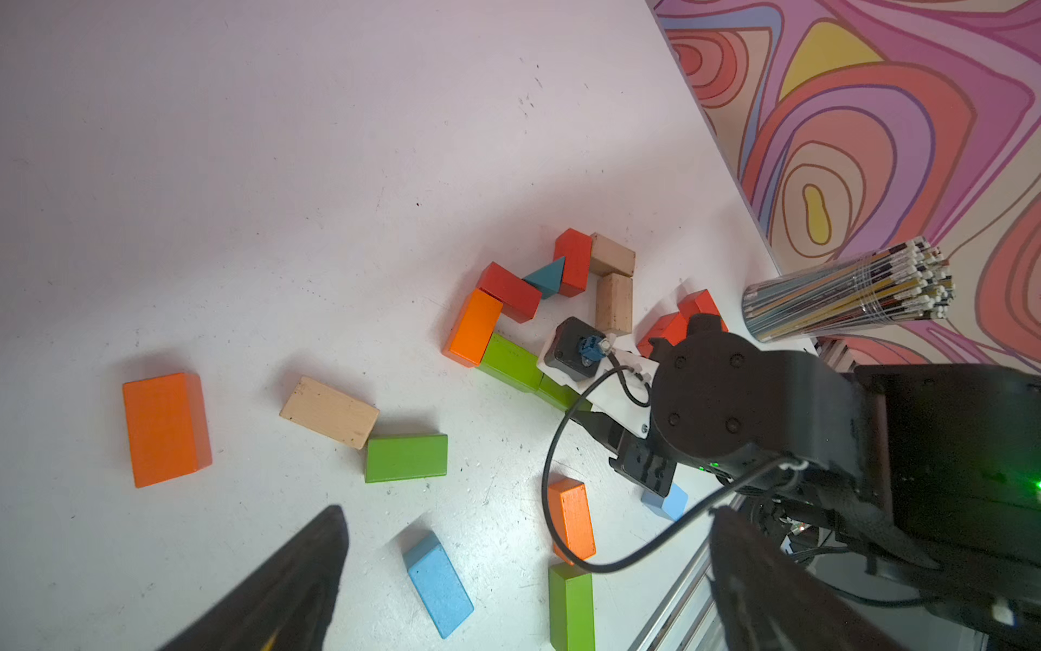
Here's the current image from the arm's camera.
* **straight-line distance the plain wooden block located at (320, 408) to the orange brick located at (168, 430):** 82 millimetres
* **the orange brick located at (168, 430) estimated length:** 58 millimetres
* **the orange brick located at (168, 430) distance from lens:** 223 millimetres
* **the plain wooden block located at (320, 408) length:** 59 millimetres
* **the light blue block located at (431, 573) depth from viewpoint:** 271 millimetres
